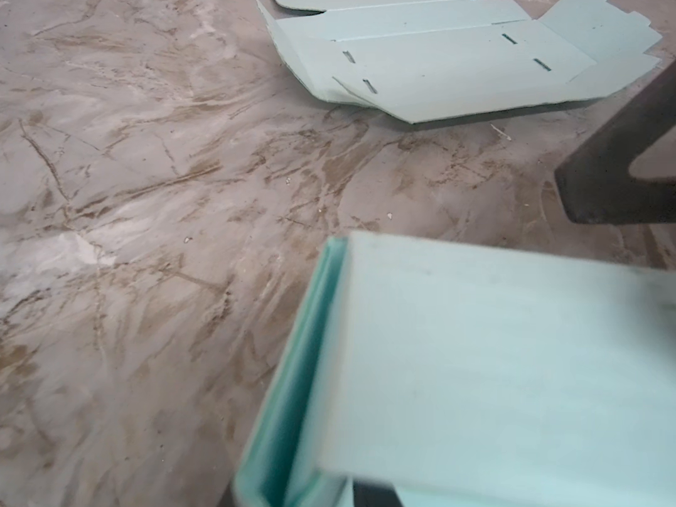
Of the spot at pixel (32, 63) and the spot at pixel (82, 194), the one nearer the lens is the spot at pixel (82, 194).
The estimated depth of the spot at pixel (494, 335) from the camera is 7.9 centimetres.
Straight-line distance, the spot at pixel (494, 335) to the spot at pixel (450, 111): 22.6 centimetres.
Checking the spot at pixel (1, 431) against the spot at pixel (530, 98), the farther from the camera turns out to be the spot at pixel (530, 98).
